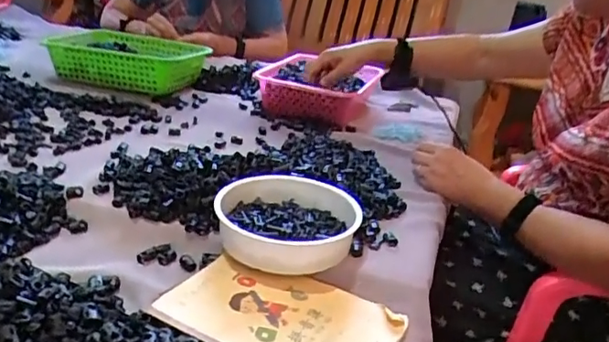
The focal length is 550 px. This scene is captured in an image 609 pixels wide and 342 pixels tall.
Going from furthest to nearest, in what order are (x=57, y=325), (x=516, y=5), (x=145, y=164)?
(x=516, y=5) > (x=145, y=164) > (x=57, y=325)

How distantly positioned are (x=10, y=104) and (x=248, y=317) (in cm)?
61.0

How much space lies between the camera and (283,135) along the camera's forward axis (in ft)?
3.15

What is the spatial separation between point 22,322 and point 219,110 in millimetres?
664

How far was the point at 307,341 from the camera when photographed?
0.49 meters

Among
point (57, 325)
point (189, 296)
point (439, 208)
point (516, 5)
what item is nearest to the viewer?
point (57, 325)

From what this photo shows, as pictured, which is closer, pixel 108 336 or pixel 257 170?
pixel 108 336

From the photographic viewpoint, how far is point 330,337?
0.50 m

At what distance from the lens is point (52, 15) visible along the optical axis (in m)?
2.46

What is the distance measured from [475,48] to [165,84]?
685 millimetres

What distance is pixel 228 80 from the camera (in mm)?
1241

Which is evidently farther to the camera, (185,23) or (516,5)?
(516,5)

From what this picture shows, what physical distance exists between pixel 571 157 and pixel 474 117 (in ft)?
7.09

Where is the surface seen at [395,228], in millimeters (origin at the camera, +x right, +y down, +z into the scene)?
(116, 73, 698)

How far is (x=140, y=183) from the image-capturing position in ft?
2.19

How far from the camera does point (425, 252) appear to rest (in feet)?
2.17

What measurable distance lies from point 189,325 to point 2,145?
473 mm

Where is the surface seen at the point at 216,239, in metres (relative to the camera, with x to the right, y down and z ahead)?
(-0.101, 0.078, 0.622)

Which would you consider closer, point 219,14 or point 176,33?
point 176,33

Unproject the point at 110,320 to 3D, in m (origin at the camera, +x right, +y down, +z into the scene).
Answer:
(-0.164, 0.126, 0.460)

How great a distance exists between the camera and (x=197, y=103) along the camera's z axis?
42.35 inches

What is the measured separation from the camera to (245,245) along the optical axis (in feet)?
1.83

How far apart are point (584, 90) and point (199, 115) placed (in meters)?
0.67
